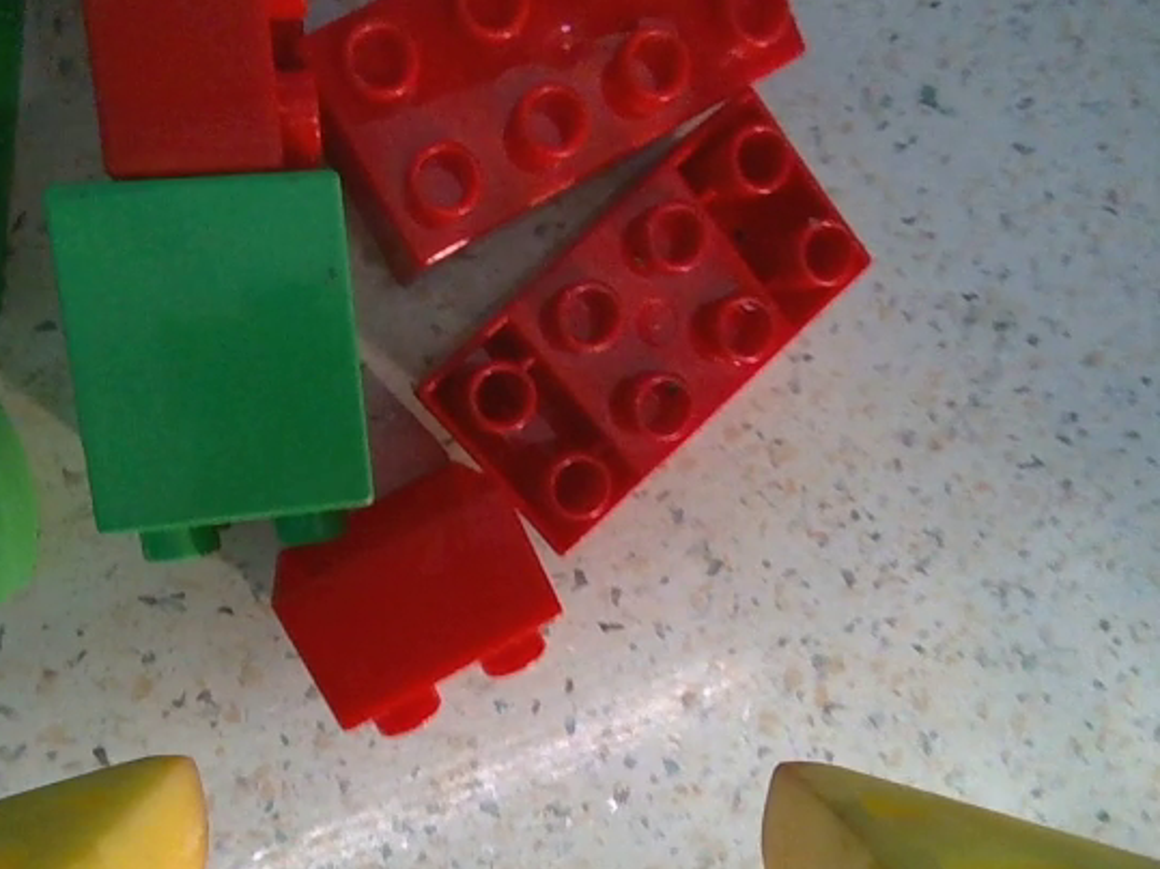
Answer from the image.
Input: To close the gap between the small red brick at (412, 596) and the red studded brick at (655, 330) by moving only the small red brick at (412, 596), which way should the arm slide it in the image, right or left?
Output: right
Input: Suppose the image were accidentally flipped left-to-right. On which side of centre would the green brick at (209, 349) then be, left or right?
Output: right
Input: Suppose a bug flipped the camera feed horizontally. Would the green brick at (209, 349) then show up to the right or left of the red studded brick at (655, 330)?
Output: right
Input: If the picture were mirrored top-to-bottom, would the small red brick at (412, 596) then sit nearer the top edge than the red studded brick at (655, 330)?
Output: yes
